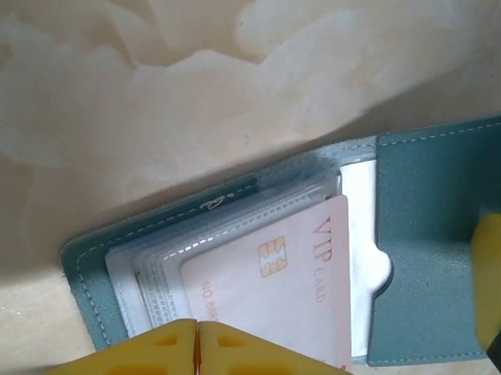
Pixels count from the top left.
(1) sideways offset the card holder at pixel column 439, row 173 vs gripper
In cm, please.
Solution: I'd say 7.8 cm to the right.
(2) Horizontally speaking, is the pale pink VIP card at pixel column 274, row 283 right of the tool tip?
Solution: yes
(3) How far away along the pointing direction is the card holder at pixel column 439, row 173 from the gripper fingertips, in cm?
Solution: About 5.2 cm.
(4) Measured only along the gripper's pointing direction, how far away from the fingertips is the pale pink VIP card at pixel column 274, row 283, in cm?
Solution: Close to 2.9 cm.
